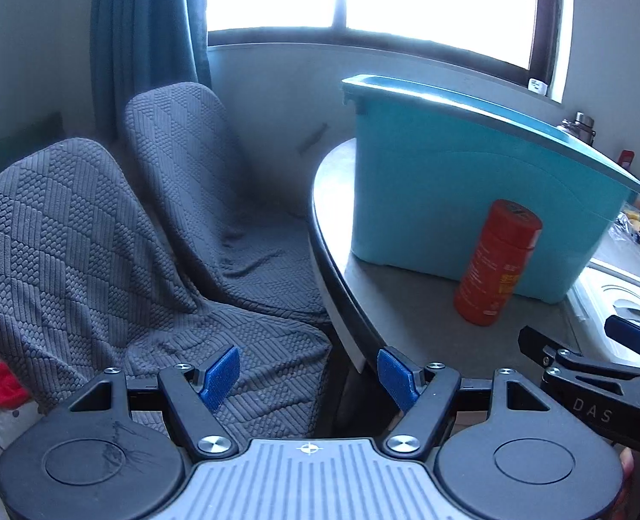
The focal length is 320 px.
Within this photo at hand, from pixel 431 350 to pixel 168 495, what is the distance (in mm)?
242

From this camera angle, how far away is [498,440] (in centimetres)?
5.4

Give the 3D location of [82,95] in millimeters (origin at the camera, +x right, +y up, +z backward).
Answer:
(-969, 695, -914)

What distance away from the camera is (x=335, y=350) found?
606mm

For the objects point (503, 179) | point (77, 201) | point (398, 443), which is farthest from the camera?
point (77, 201)

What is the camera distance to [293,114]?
96.3 cm

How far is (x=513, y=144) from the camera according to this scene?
211mm

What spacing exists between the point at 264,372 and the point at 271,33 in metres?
1.062

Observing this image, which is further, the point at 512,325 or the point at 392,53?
the point at 392,53

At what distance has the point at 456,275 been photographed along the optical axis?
31.1 cm

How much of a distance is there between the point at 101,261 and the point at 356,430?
1.666ft

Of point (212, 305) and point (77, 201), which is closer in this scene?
point (77, 201)

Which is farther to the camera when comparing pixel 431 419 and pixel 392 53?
pixel 392 53

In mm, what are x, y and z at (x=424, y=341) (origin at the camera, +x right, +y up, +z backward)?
(89, -68, -256)

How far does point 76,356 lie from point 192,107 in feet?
2.160

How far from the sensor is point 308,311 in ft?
2.267

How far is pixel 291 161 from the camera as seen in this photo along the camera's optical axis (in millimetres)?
1061

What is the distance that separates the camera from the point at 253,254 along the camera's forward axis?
2.775ft

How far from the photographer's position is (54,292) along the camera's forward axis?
1.229ft

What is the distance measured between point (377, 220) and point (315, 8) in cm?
100.2

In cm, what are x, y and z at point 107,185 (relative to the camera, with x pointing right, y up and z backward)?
(-38.8, 14.2, -48.3)

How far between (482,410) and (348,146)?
0.654 meters

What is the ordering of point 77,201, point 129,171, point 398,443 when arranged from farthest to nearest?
point 129,171, point 77,201, point 398,443
